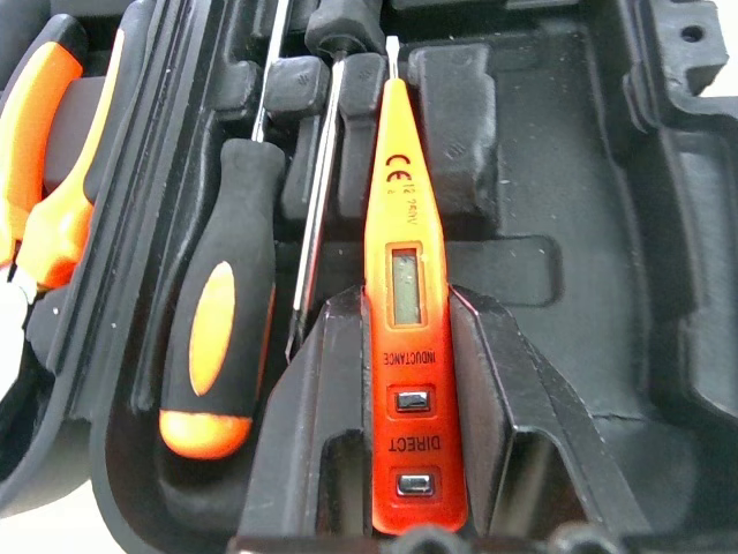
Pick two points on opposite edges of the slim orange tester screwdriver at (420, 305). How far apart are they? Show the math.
Real span ≈ 1.6 cm
Opposite edges: (369, 307), (449, 304)
Span in the image = √((449 - 369)² + (307 - 304)²) = 80 px
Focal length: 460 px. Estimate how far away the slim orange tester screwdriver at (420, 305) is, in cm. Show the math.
Depth = focal length · real span / span in the image = 460 · 1.6 / 80 = 9.2 cm
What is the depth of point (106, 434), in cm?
10.3
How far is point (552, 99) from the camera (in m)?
0.132
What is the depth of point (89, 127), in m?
0.148
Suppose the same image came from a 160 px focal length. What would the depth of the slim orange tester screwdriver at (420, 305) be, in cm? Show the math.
Depth = focal length · real span / span in the image = 160 · 1.6 / 80 = 3.2 cm
